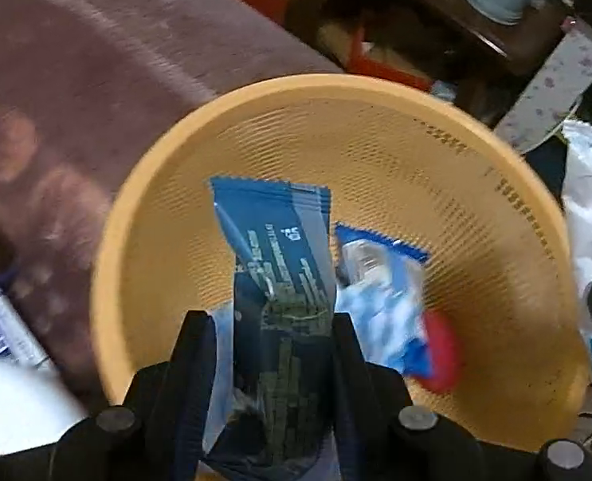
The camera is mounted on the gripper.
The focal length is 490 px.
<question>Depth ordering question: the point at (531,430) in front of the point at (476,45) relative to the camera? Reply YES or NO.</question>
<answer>YES</answer>
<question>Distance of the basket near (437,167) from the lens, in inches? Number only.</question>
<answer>12.9</answer>
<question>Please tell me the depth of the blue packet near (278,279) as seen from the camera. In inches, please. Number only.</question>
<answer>4.2</answer>
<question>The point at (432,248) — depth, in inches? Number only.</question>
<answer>13.9</answer>
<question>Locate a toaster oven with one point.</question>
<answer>Not in view</answer>
